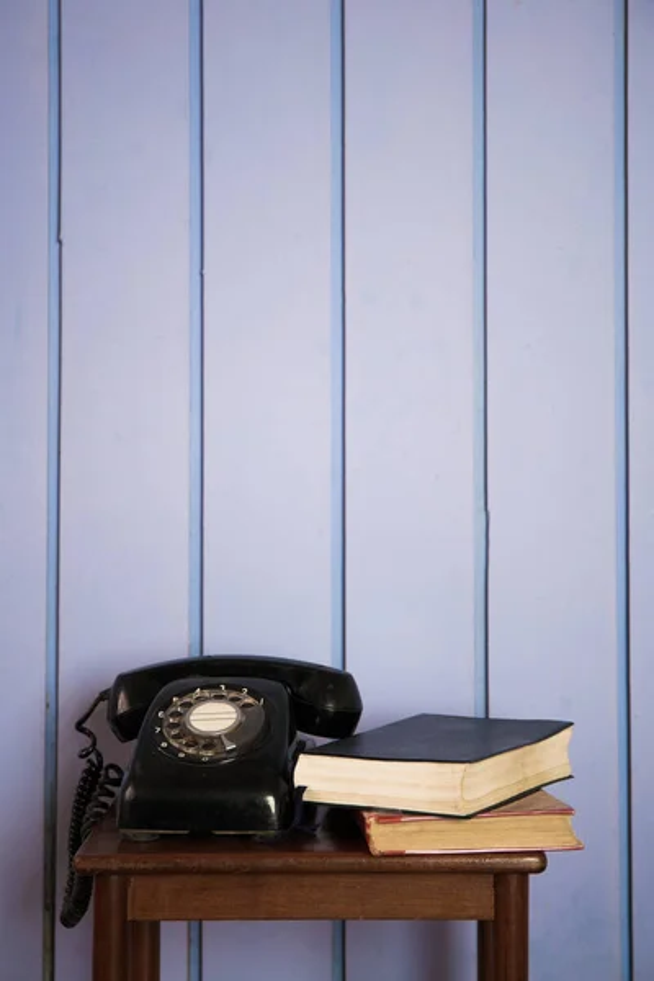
1. Which one's longer overall, the black hardcover book @ (x=438, y=764) or the red-brown book @ (x=476, y=831)? Answer in a sentence.
The black hardcover book is physically larger.
